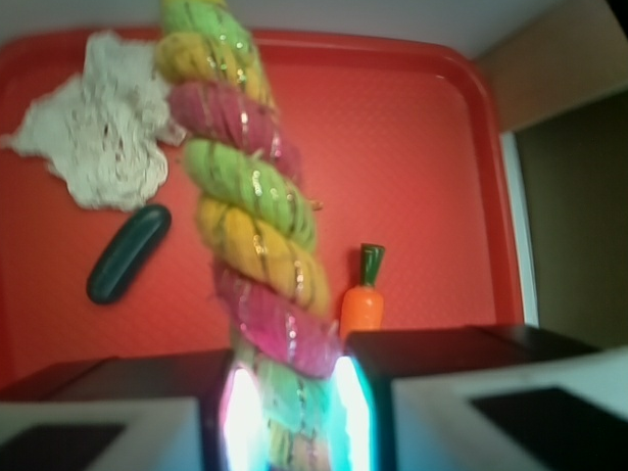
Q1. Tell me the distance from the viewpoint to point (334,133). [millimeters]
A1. roughly 251 mm

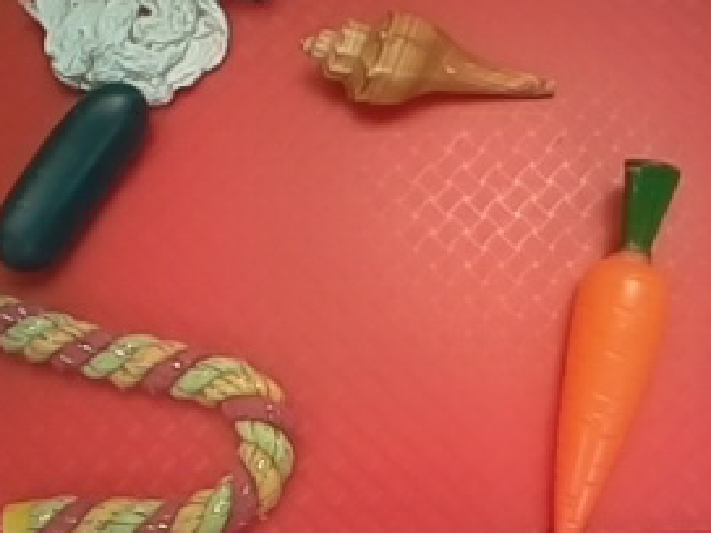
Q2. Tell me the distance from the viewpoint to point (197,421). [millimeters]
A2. roughly 286 mm

